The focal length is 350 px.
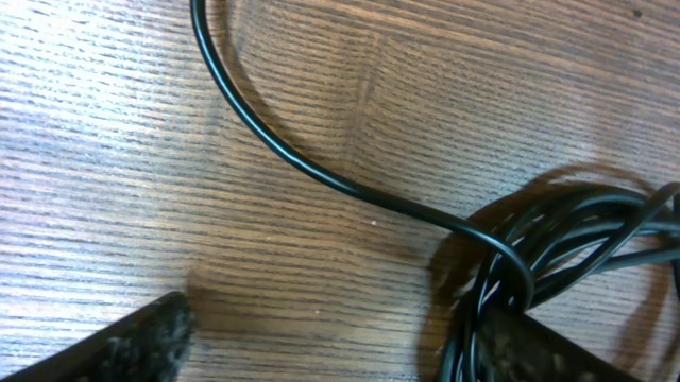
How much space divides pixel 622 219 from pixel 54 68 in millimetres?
164

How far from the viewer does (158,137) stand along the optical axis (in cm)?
8.9

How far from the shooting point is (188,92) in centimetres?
8.8

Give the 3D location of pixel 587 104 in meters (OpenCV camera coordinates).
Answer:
(0.079, -0.028, 0.109)

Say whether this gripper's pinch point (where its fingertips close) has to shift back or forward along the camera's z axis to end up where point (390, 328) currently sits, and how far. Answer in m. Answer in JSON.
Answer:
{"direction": "forward", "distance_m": 0.018}

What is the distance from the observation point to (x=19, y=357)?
0.310 feet

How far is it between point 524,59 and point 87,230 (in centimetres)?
13.2

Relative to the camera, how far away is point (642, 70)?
110 mm

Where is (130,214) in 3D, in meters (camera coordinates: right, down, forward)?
(-0.056, 0.006, 0.092)

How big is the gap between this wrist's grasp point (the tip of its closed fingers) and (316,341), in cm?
2.1

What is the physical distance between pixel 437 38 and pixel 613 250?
0.084 m

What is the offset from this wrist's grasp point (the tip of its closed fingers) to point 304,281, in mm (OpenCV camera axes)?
(-10, -7, 9)

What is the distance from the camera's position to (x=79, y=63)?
0.083m

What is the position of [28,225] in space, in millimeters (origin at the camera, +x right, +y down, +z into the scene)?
(-81, 9, 88)

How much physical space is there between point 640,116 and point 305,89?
0.363ft

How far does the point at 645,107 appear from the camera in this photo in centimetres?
11.3

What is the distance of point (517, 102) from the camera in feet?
0.343

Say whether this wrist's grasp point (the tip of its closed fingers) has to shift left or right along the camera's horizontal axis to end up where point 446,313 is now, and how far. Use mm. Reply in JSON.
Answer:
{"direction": "right", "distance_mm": 37}

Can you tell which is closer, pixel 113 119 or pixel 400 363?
pixel 113 119

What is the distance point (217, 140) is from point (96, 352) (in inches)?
2.11

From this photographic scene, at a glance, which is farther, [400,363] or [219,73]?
[400,363]

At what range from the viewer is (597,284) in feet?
0.408

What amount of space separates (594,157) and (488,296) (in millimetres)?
59

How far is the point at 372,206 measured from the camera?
0.338 ft
